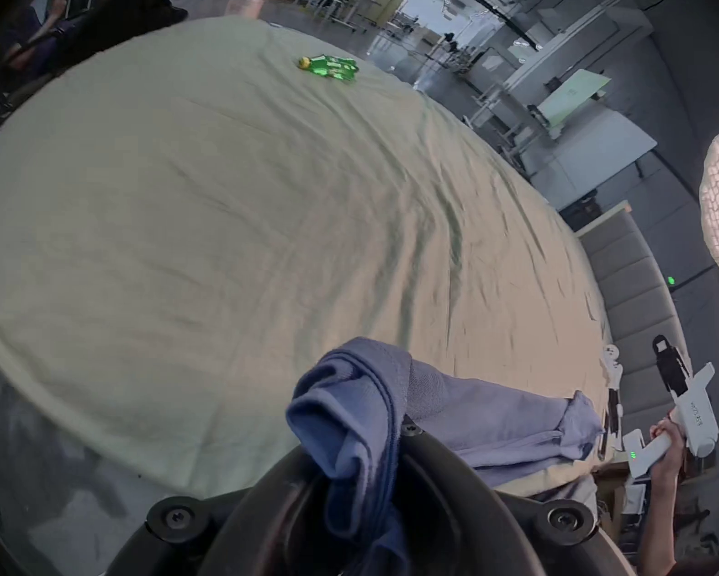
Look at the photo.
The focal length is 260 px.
Question: Judge whether pixel [537, 490] lies more than 10 cm away from the camera. Return JSON.
Answer: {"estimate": true}

Question: Identify whichever of pixel [274, 381] and pixel [481, 282] lies farther from the camera. Return JSON.
Answer: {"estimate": "pixel [481, 282]"}

Question: How much distance separates the camera from pixel [560, 333] in cm? Return JSON.
Answer: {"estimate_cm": 49.1}

Question: Check whether the distance from the camera to pixel [182, 210] is below 36 cm. Return JSON.
Answer: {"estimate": true}

Question: Identify whichever of pixel [530, 219] and pixel [508, 137] lies farther from the camera. Return JSON.
Answer: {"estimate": "pixel [508, 137]"}

Question: Checking: how far is pixel [560, 333] from pixel [481, 282] in cm? Return JSON.
Answer: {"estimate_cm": 32.3}

